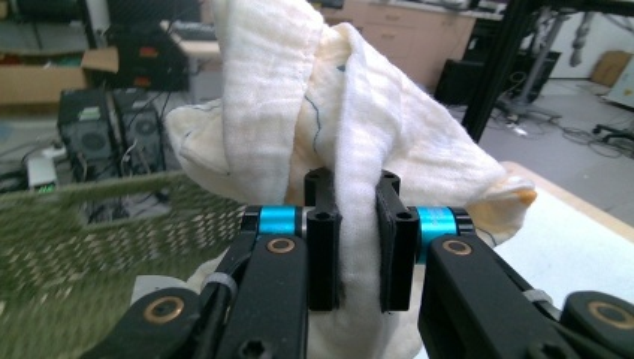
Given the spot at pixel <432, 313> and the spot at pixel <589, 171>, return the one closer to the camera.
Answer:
The spot at pixel <432, 313> is nearer the lens.
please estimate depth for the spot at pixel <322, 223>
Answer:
The spot at pixel <322, 223> sits about 7.9cm away.
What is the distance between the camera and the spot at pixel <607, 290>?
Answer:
The spot at pixel <607, 290> sits about 44.1cm away.
